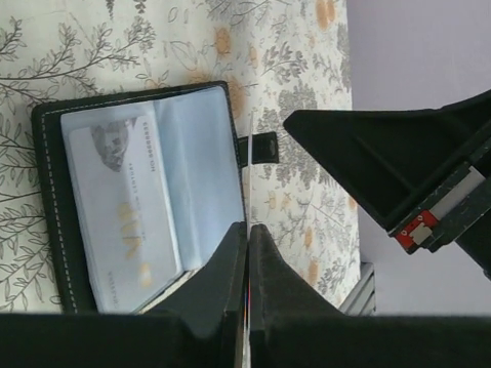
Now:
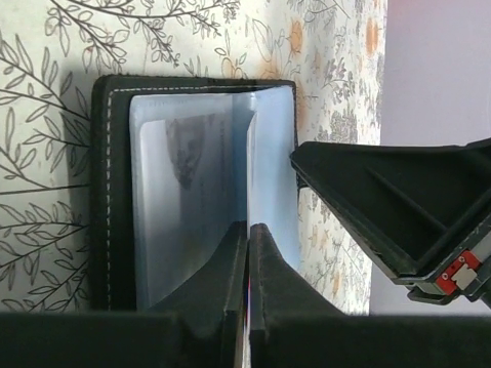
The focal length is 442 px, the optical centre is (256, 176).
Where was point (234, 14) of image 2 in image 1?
[150, 44]
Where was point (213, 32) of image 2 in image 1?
[132, 64]
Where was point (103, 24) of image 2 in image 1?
[37, 86]
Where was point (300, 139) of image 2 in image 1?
[240, 125]
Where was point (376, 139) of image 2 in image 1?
[347, 103]
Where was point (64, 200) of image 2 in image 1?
[28, 202]
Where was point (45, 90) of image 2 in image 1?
[4, 139]
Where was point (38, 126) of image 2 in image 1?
[3, 161]
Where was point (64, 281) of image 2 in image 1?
[37, 251]
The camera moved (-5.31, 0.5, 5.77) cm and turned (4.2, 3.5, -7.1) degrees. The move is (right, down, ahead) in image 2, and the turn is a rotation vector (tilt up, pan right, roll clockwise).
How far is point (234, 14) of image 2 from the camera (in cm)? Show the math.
Match in image 1: (150, 44)
Lens distortion: small
Without the rotation = (150, 44) rotated by (-4.2, -3.5, 7.1) degrees = (139, 63)
Parallax in x = 139 - 234 = -95 px
Pixels from centre = 139 - 256 = -117 px
Depth = (focal length × move right - pixels from centre × move ahead) / parallax = (442 × (-5.31) - (-117) × 5.77) / (-95) = (-2347.02 - (-675.09)) / (-95) = -1671.93 / (-95) = 17.6 cm
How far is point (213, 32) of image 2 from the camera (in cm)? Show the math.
Match in image 1: (132, 64)
Lens distortion: small
Without the rotation = (132, 64) rotated by (-4.2, -3.5, 7.1) degrees = (118, 80)
Parallax in x = 118 - 213 = -95 px
Pixels from centre = 118 - 256 = -138 px
Depth = (focal length × move right - pixels from centre × move ahead) / parallax = (442 × (-5.31) - (-138) × 5.77) / (-95) = (-2347.02 - (-796.26)) / (-95) = -1550.76 / (-95) = 16.3 cm
